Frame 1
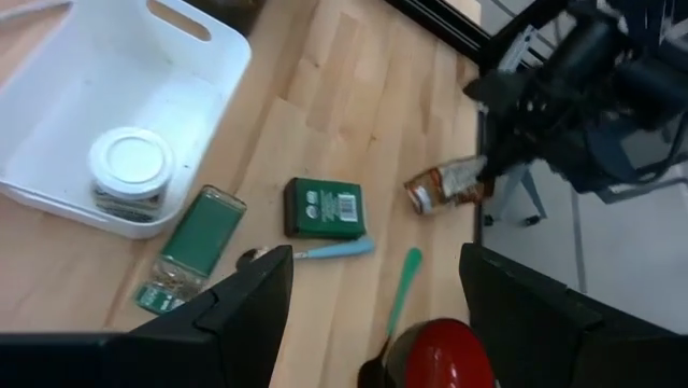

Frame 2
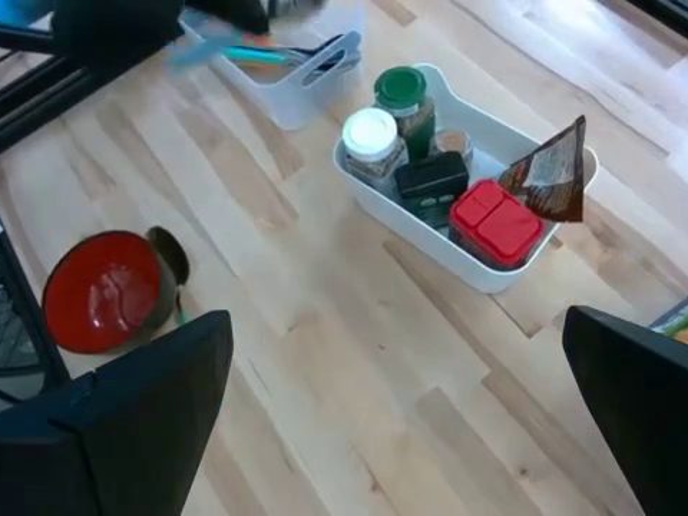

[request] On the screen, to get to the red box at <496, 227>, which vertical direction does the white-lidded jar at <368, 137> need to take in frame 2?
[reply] down
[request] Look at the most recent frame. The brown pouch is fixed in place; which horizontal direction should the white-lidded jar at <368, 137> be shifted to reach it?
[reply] right
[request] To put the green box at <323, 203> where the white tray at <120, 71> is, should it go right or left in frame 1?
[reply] left
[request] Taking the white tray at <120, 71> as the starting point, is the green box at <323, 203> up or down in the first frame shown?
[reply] down
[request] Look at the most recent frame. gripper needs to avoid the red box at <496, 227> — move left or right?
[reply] left
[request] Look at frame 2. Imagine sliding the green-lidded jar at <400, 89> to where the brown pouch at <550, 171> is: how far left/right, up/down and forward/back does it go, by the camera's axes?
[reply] 4.7 inches to the right, 2.8 inches down, 0.5 inches back
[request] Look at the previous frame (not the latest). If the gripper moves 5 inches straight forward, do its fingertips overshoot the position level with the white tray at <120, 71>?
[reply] no
